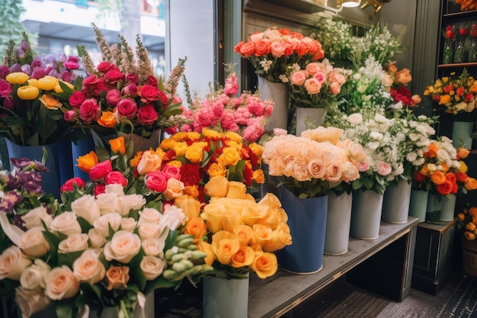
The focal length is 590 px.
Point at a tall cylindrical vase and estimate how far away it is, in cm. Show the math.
Position in the image: (303, 232)
Endpoints: (302, 273), (305, 198)
Size in pixels = sqrt((305 - 302)^2 + (273 - 198)^2) = 75 px
True size: about 22.7 cm
Distance from the camera = focal length * true size / size in pixels = 590 * 22.7 / 75 = 178.6 cm
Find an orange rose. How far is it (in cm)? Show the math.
Position in the image: (225, 246)
Endpoints: (223, 231), (226, 264)
Size in pixels = sqrt((226 - 223)^2 + (264 - 231)^2) = 33 px
True size: about 7.6 cm
Distance from the camera = focal length * true size / size in pixels = 590 * 7.6 / 33 = 135.9 cm
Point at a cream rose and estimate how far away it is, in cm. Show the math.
Position in the image: (123, 247)
Endpoints: (104, 255), (140, 239)
Size in pixels = sqrt((140 - 104)^2 + (255 - 239)^2) = 39 px
True size: about 8.0 cm
Distance from the camera = focal length * true size / size in pixels = 590 * 8.0 / 39 = 121.0 cm
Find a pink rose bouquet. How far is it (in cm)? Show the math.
Position in the image: (123, 94)
Endpoints: (65, 89), (180, 101)
Size in pixels = sqrt((180 - 65)^2 + (101 - 89)^2) = 116 px
True size: about 31.4 cm
Distance from the camera = focal length * true size / size in pixels = 590 * 31.4 / 116 = 159.7 cm
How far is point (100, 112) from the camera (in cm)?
159.7
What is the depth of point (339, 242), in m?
1.984
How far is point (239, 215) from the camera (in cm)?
143.2
